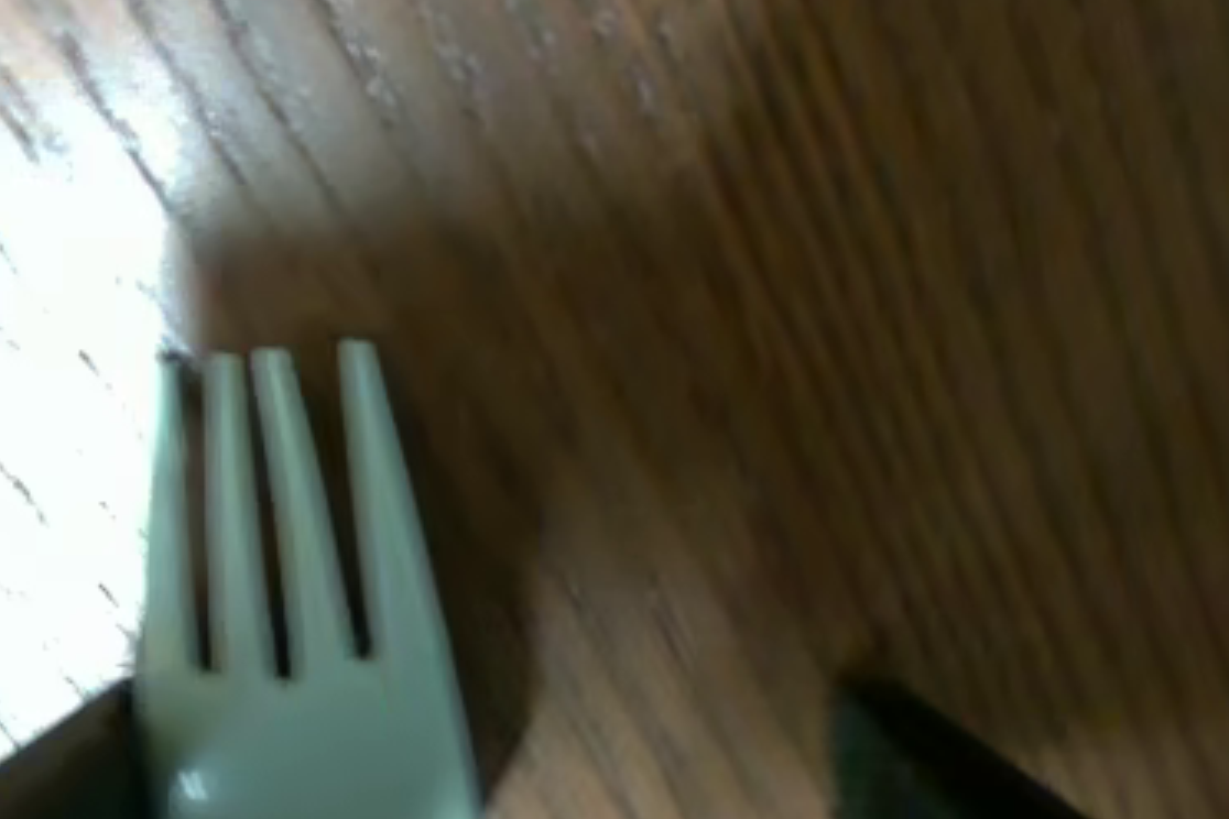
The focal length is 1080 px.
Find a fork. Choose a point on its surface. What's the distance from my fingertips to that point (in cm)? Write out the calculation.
Where the fingertips would meet: pixel (483, 737), depth ≈ 9.5 cm
Fork: pixel (312, 771), depth ≈ 8.1 cm
Ahead = object depth - fingertip depth = 8.1 - 9.5 = -1.4 cm
Right of the fingertips ≈ -1.3 cm
Down from the fingertips ≈ -0.2 cm
Distance = √(ahead² + right² + down²) = √((-1.4)² + (-1.3)² + (-0.2)²) = 1.9 cm
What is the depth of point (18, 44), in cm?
7.5
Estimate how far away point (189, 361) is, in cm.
8.4
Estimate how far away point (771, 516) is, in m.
0.089
